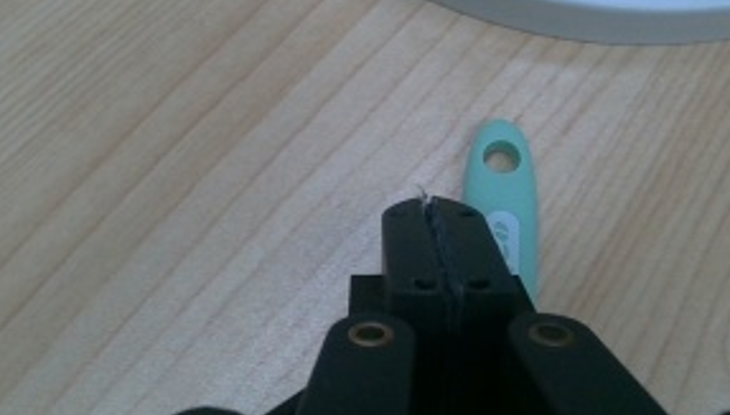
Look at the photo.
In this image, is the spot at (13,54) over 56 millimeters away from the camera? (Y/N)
Y
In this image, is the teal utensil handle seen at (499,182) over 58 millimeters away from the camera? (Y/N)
Y
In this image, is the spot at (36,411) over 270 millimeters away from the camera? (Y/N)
N
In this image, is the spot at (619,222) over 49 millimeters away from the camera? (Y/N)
Y
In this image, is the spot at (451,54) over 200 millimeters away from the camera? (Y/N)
N
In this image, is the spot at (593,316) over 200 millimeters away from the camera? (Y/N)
N
